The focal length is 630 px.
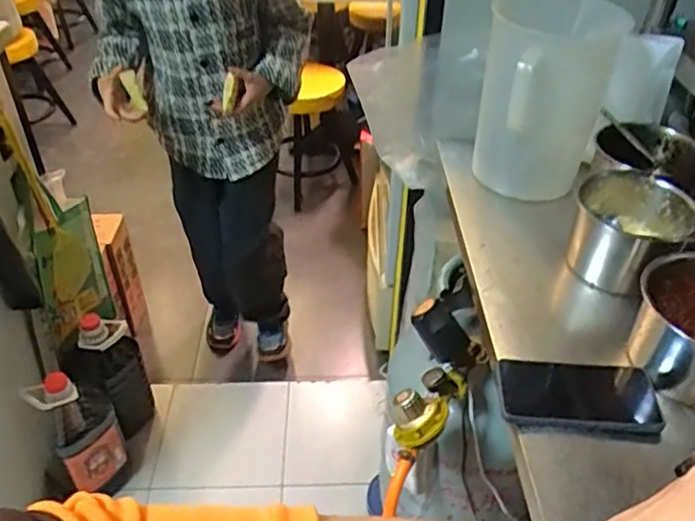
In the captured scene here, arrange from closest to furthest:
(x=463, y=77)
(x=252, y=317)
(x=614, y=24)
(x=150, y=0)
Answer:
(x=614, y=24)
(x=463, y=77)
(x=150, y=0)
(x=252, y=317)

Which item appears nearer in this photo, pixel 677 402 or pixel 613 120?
pixel 677 402

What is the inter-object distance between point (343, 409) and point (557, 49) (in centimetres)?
105.1

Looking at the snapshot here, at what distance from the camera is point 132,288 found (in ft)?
6.179

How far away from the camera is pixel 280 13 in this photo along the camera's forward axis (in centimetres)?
127.1

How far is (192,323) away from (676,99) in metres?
1.432

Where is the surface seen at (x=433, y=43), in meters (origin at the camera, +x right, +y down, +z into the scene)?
(0.151, -0.379, 1.080)

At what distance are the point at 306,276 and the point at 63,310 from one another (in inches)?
31.78

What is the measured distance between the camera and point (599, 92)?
0.871 metres

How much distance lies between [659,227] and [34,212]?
45.06 inches

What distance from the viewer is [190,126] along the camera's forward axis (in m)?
1.279

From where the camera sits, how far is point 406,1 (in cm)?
120.1

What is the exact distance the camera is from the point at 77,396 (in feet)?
4.117

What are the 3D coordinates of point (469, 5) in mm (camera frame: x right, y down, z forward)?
(208, -433, 1047)

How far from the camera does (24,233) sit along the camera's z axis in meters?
1.259

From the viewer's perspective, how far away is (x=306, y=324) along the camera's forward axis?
1.930m

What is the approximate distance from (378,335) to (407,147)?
0.767 m

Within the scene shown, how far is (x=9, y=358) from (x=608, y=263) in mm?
1083

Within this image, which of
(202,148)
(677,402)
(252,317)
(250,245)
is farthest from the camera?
(252,317)

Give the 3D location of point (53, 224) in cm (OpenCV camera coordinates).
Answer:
(-62.3, -7.7, 133.8)

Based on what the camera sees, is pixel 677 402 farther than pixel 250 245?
No

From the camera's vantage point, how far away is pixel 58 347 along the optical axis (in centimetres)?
135.6

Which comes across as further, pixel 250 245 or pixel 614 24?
pixel 250 245
